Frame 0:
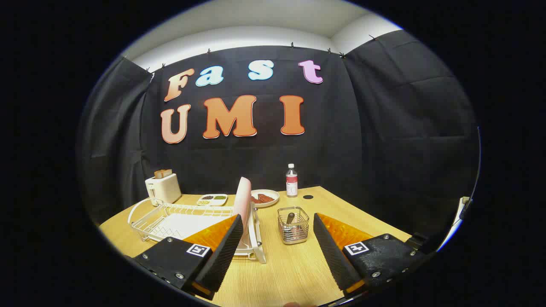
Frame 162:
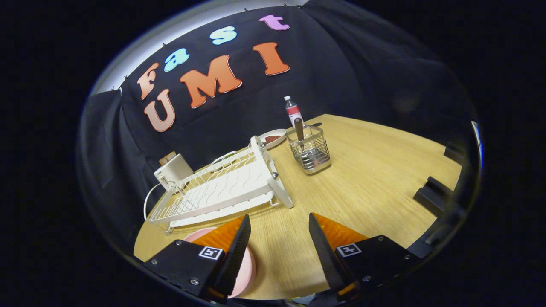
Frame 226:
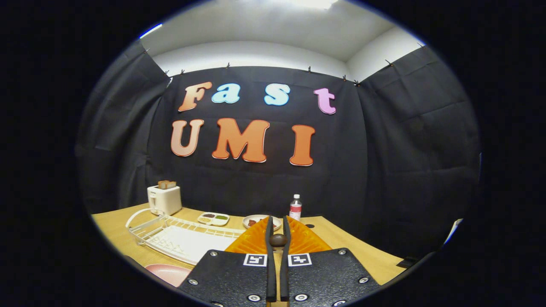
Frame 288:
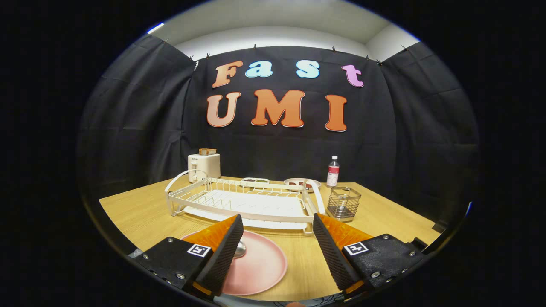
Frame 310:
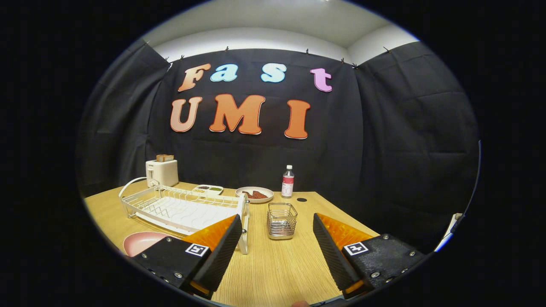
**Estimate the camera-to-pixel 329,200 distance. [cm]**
90.5 cm

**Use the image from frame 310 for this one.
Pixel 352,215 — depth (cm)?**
88.4 cm

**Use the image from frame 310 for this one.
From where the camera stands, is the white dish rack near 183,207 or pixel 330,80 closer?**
the white dish rack near 183,207

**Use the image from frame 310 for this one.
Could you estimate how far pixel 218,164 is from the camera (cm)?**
84.4 cm

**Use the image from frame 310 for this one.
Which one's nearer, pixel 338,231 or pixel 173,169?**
pixel 338,231

